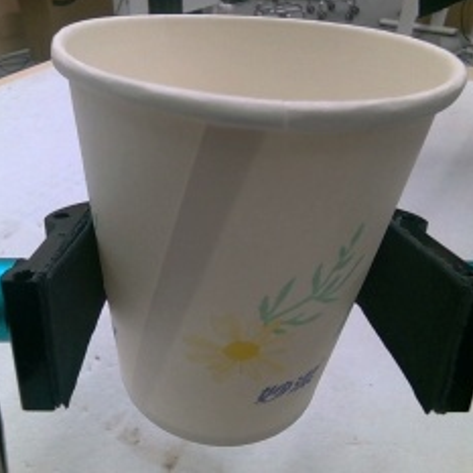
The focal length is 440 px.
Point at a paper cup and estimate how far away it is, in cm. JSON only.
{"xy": [254, 118], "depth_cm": 5.3}
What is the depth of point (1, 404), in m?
0.172
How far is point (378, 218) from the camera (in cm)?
7.2
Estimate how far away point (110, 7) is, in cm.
259.3
